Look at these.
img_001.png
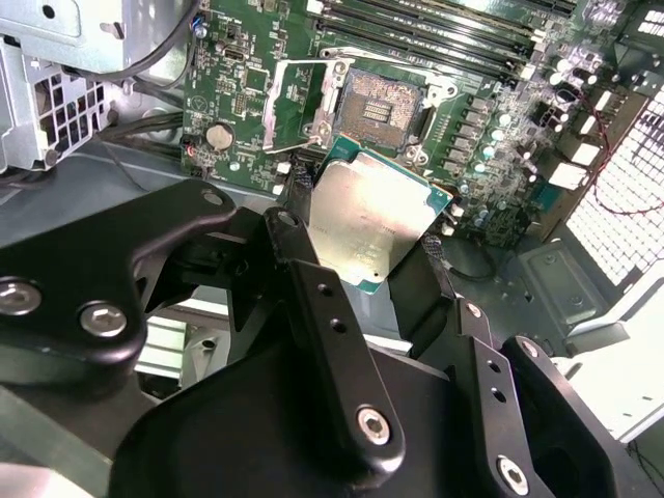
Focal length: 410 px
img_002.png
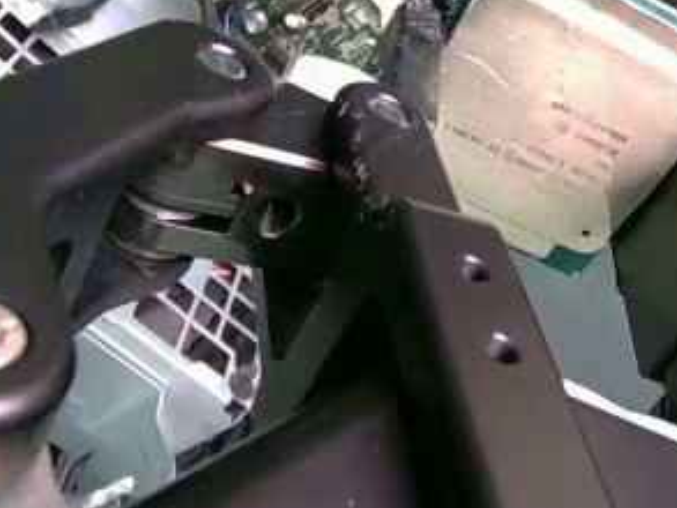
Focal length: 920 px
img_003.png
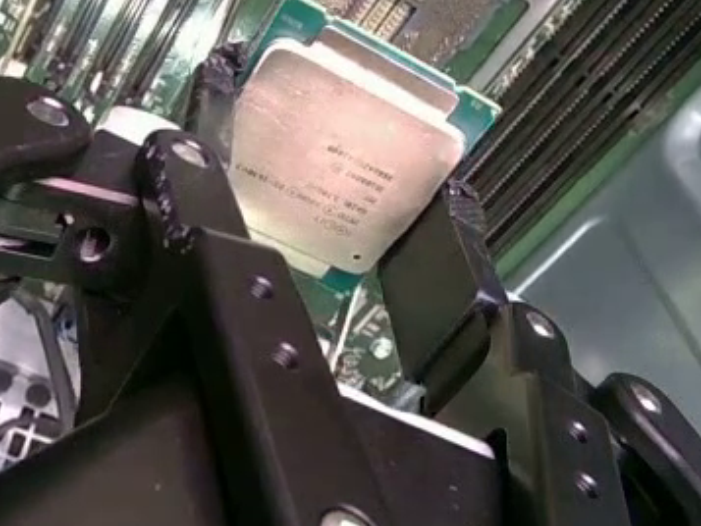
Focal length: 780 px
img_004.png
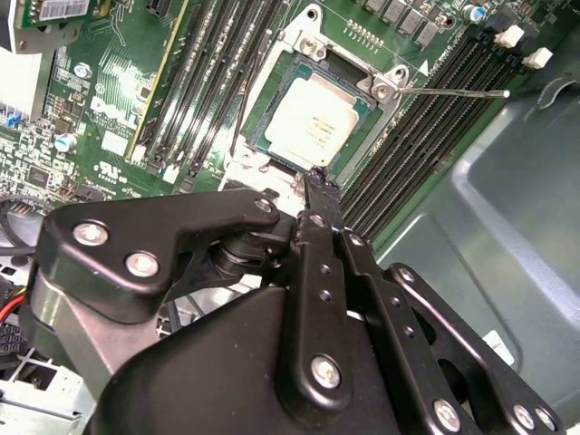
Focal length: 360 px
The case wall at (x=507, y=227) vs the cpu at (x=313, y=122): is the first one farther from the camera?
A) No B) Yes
A
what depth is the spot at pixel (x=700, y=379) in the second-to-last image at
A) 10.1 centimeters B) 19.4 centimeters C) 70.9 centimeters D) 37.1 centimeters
B
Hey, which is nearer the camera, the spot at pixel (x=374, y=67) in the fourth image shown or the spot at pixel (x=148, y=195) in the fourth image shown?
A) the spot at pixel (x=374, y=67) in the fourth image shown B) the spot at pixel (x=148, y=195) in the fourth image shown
A
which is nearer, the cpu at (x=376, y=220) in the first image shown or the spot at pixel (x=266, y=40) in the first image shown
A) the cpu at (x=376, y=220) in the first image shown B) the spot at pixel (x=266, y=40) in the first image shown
A
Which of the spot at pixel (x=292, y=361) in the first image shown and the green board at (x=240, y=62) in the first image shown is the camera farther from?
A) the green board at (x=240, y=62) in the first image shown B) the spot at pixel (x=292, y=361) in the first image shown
A
